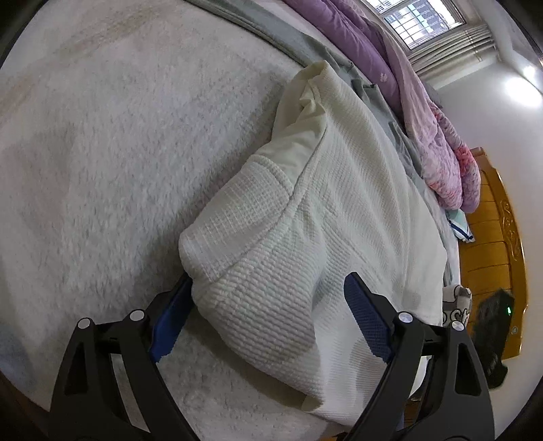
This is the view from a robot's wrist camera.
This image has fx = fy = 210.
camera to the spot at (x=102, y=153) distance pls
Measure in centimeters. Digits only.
8.2
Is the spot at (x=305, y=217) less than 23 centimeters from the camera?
yes
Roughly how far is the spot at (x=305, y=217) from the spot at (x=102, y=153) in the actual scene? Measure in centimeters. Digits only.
12.0
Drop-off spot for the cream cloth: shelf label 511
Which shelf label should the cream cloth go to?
The cream cloth should go to shelf label 511.
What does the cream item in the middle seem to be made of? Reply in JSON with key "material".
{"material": "fabric"}
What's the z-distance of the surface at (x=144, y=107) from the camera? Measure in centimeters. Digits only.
10.1
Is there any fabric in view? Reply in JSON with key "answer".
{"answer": "yes"}
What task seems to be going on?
Handling or folding laundry
